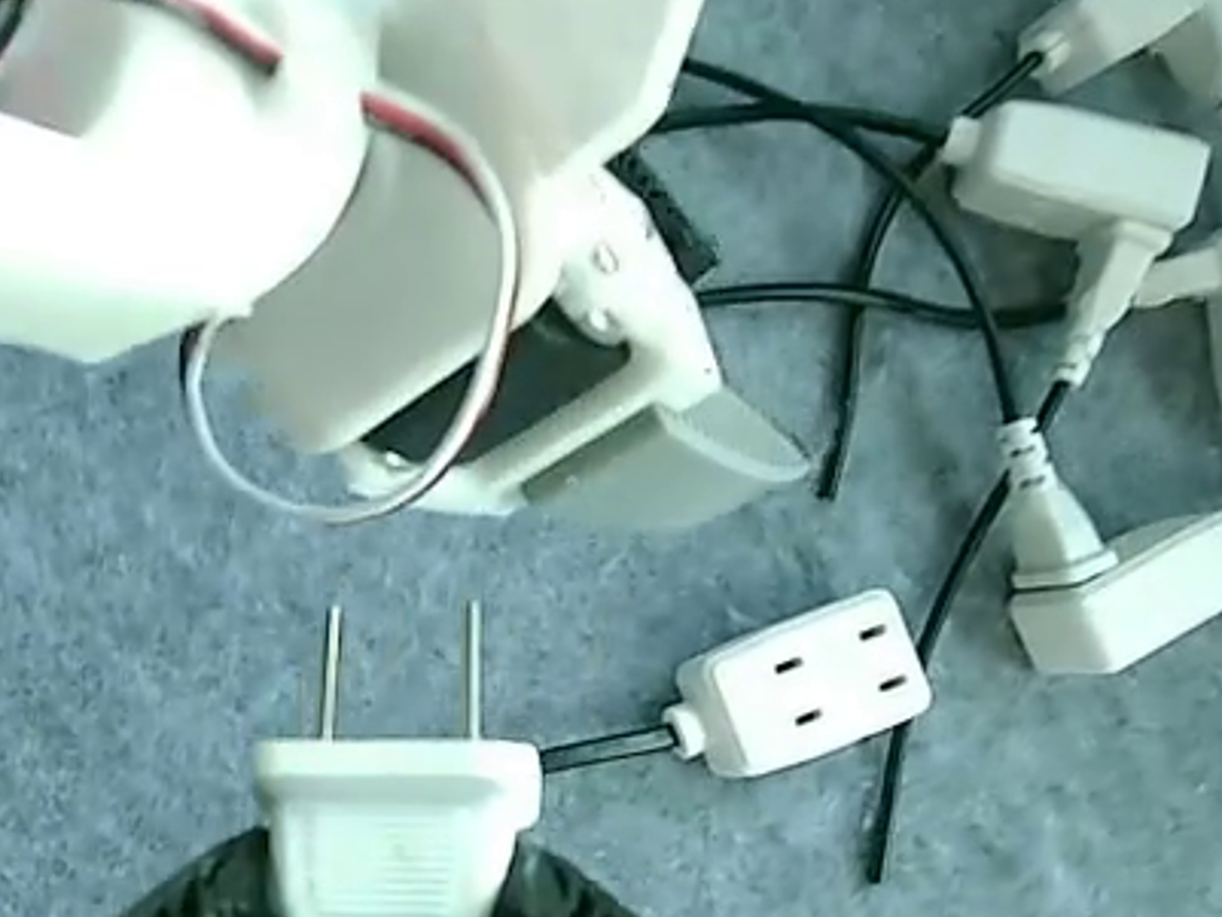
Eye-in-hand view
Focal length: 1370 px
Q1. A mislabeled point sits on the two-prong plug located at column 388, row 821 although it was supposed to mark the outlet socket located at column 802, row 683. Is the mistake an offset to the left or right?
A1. left

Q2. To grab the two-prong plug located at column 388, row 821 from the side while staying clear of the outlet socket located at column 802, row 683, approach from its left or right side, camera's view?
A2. left

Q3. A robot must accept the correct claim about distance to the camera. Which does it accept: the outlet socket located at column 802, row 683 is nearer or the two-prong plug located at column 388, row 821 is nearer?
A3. the two-prong plug is nearer

